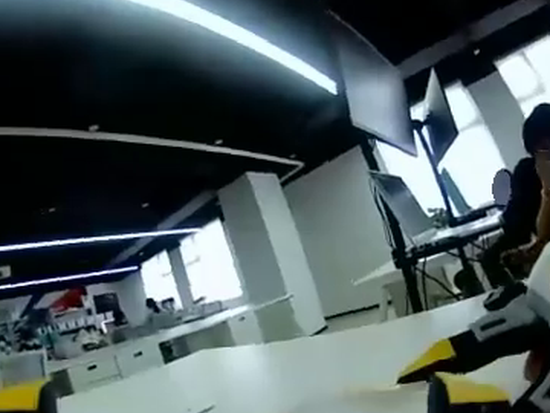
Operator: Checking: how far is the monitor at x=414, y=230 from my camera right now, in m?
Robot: 0.846
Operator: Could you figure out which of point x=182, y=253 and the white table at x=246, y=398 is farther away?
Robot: point x=182, y=253
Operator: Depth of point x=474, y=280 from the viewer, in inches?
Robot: 62.2
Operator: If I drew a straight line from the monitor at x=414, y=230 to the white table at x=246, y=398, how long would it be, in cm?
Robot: 62.7
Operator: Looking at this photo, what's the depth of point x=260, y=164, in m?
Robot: 4.831
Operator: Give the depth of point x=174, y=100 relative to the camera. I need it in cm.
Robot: 287.0
